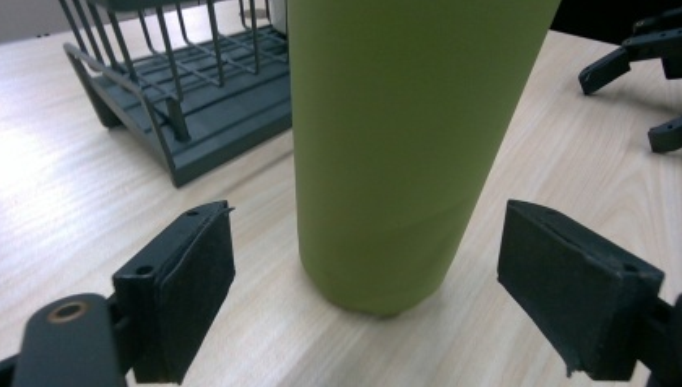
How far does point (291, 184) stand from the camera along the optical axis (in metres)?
0.22

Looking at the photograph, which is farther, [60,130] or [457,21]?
[60,130]

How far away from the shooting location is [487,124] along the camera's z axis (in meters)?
0.10

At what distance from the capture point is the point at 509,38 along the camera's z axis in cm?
7.9

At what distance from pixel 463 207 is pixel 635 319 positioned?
6.0 cm

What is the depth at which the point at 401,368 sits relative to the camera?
0.457 ft

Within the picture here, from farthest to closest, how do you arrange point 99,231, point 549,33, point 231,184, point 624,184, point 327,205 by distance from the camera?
point 549,33 > point 624,184 > point 231,184 > point 99,231 > point 327,205

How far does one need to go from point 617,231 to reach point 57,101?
1.320 feet

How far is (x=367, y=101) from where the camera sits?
88 mm

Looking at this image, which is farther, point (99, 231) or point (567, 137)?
point (567, 137)

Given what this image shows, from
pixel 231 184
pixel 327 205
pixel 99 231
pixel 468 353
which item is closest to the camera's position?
pixel 327 205

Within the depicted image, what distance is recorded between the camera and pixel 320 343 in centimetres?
14.5

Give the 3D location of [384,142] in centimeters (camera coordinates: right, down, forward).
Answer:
(1.1, -1.4, 9.4)

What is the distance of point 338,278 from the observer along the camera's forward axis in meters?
0.14

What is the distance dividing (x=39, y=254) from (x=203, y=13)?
399mm

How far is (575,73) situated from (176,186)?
15.94 inches

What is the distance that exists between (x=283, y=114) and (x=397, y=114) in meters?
0.17

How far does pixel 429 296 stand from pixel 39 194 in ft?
0.72

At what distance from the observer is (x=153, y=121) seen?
177mm

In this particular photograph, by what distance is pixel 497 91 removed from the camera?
89 millimetres

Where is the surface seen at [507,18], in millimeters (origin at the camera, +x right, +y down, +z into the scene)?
(36, -38, 76)

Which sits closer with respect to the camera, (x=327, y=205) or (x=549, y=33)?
(x=327, y=205)

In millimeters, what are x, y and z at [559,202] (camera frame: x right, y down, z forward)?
(134, 6, 216)
